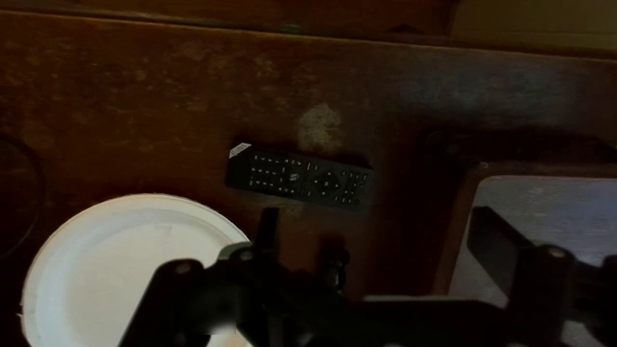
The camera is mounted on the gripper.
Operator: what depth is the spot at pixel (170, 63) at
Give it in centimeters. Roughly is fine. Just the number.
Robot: 36
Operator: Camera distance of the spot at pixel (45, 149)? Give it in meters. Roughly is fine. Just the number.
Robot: 0.39
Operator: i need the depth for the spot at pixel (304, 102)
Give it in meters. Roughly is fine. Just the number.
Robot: 0.39
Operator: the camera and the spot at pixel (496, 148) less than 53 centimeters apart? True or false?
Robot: true
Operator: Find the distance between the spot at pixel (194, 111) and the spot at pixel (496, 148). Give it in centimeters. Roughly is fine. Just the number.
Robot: 31
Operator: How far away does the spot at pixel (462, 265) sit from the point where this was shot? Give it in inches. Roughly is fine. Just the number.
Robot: 13
